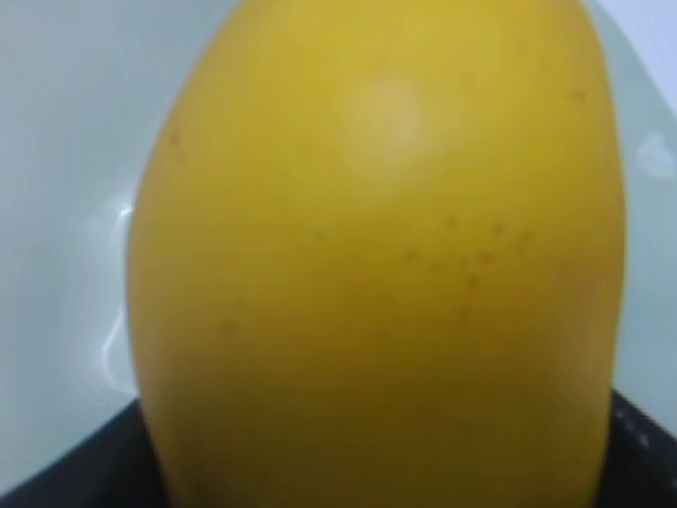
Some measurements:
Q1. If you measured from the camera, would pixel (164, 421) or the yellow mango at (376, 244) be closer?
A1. That's the yellow mango at (376, 244).

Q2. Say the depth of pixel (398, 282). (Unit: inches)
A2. I'd estimate 2.7 inches.

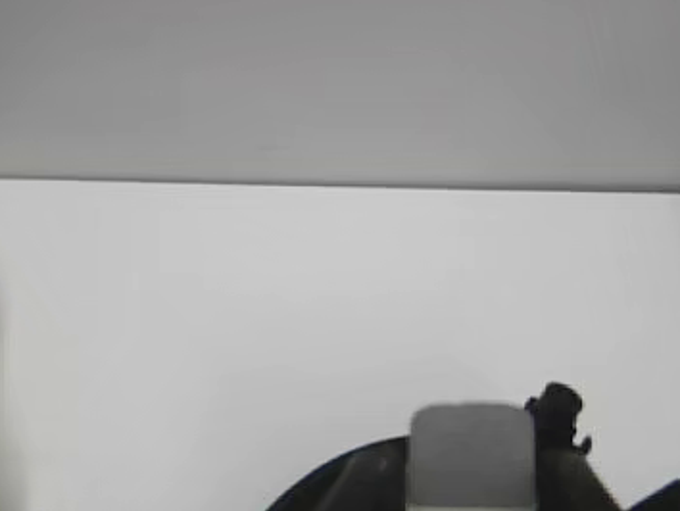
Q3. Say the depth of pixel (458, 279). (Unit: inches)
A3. I'd estimate 12.4 inches.

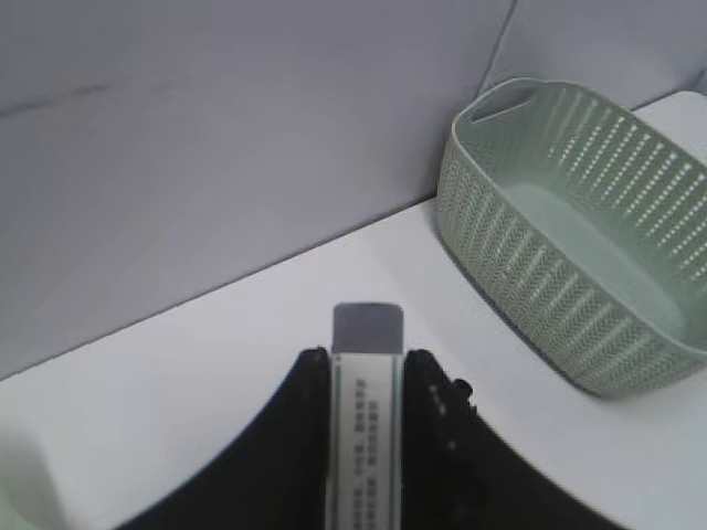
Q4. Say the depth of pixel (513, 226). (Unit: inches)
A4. I'd estimate 12.4 inches.

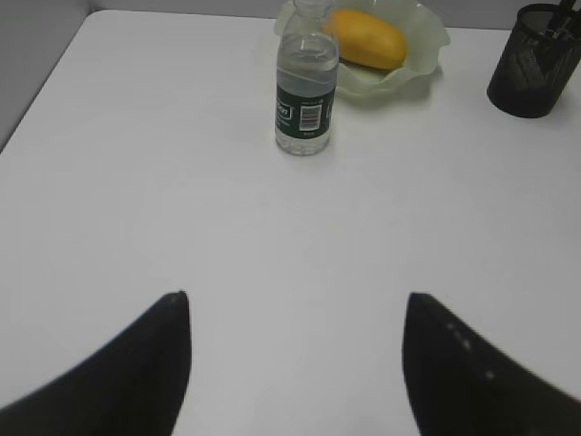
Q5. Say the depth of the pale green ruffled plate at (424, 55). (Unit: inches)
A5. I'd estimate 23.1 inches.

